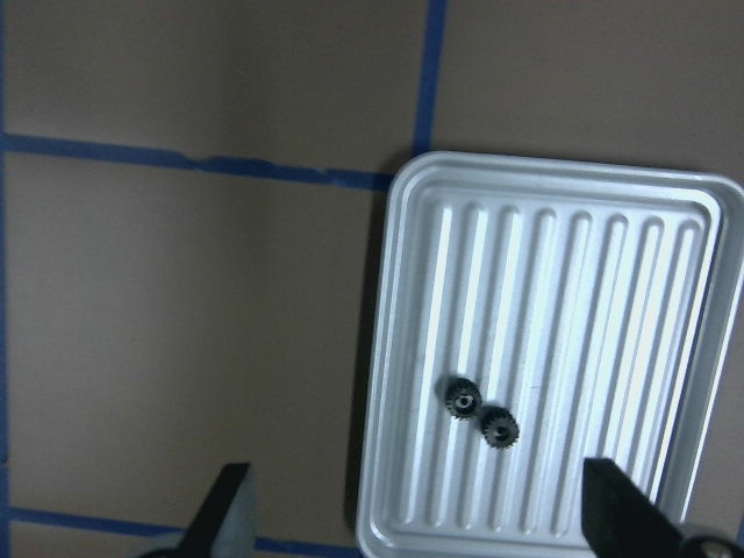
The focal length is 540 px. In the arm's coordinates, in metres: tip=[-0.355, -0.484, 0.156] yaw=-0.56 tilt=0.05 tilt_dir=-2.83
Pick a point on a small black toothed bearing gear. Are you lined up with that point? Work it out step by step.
Small black toothed bearing gear: pixel (463, 401)
Where the gripper would land: (403, 336)
Gap right in the picture ≈ 0.035 m
Gap up in the picture ≈ -0.039 m
Picture right, in the arm's axes = (cos(yaw), sin(yaw)) = (cos(-0.56), sin(-0.56)) = (0.847, -0.531)
Picture up, in the arm's axes = (-sin(yaw), cos(yaw)) = (0.531, 0.847)
Move = gap right × picture right + gap up × picture up = 0.035 × (0.847, -0.531) + (-0.039) × (0.531, 0.847) = (0.009, -0.052) m
Goal = tip + move = (-0.355, -0.484) + (0.009, -0.052) = (-0.346, -0.536) m
Distance to move = √(0.009² + (-0.052)²) = 0.053 m
Lined up (within 0.02 m)? 0.053 ≥ 0.02, so no
